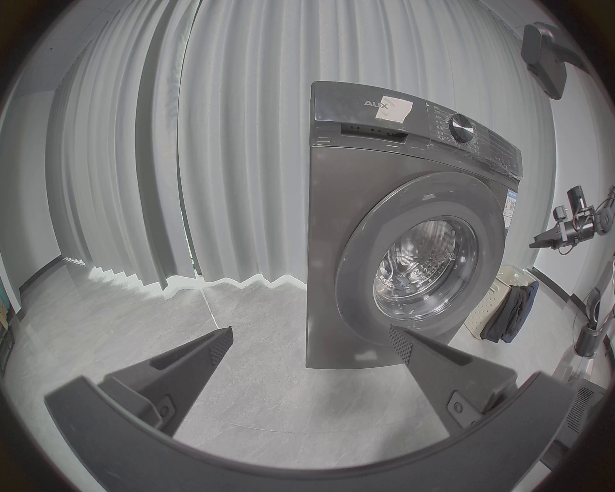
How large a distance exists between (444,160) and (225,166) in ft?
2.772

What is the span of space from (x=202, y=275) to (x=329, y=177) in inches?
43.41

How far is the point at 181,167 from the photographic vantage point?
0.682 meters

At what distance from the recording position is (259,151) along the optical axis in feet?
2.253

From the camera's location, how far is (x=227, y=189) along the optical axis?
29.98 inches

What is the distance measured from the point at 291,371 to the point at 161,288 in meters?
0.973

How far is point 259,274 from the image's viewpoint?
103.9 centimetres

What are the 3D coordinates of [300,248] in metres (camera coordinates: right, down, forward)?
(-0.033, 0.014, 0.893)

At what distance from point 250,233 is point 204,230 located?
0.876 feet

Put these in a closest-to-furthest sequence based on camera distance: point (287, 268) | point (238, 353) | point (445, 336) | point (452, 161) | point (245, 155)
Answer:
point (452, 161) → point (445, 336) → point (238, 353) → point (245, 155) → point (287, 268)

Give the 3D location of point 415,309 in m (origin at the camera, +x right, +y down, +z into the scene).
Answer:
(0.320, 0.189, 0.422)

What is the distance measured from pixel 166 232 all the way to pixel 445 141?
128.7 centimetres

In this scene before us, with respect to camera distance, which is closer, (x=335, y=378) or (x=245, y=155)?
(x=335, y=378)

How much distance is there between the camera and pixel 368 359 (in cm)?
50.6

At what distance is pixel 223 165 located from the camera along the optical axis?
70.7 centimetres

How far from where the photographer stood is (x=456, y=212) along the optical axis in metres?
0.274

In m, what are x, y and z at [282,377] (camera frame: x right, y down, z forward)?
(-0.093, 0.492, 0.521)

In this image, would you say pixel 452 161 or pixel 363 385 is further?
pixel 363 385

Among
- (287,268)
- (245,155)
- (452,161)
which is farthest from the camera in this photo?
(287,268)

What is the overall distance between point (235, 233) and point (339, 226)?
710 mm

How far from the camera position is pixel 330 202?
299mm

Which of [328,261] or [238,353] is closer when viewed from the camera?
[328,261]

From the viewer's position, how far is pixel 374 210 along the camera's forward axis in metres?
0.265
